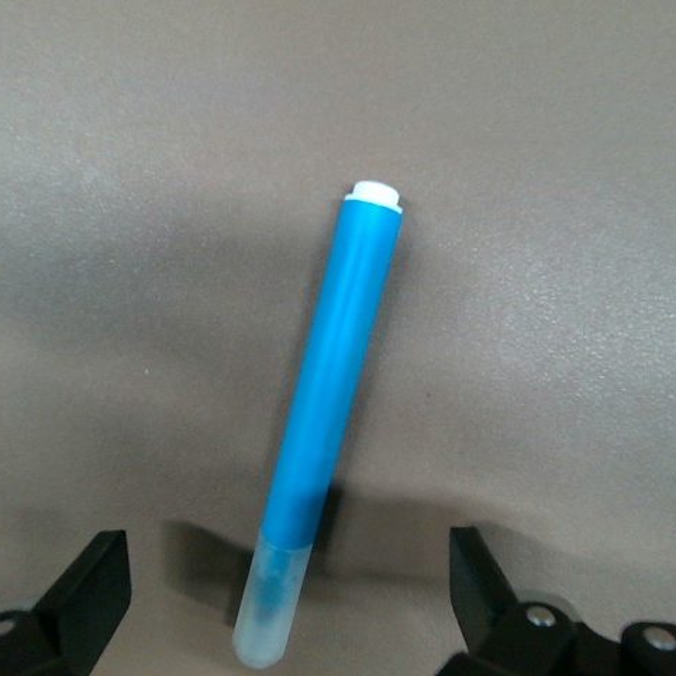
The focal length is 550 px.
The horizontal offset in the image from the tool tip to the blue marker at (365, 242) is 20 millimeters right.
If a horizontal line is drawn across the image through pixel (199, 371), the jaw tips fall below it.
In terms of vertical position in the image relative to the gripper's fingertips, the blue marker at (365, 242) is further up.
